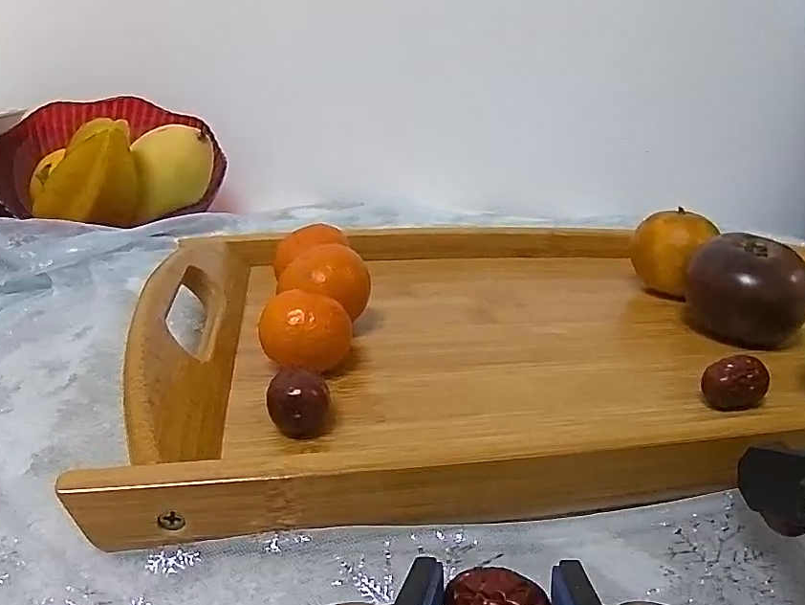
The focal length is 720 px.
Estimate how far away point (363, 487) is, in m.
0.19
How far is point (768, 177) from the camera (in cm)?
82.0
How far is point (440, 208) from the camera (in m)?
0.75
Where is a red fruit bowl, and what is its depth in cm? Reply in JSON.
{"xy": [46, 130], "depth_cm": 52.1}
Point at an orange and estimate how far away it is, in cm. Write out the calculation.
Location: (306, 328)
Edge pixels: (259, 322), (351, 338)
Size in the image = sqrt((351 - 259)**2 + (338 - 322)**2) = 93 px
True size ~ 3.6 cm
Depth = focal length * true size / size in the image = 720 * 3.6 / 93 = 27.9 cm
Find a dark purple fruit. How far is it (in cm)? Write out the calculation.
Location: (295, 393)
Edge pixels: (298, 368), (298, 438)
Size in the image = 438 - 368 = 70 px
True size ~ 2.3 cm
Depth = focal length * true size / size in the image = 720 * 2.3 / 70 = 23.7 cm
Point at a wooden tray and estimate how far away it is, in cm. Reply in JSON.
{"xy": [513, 376], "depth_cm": 28.5}
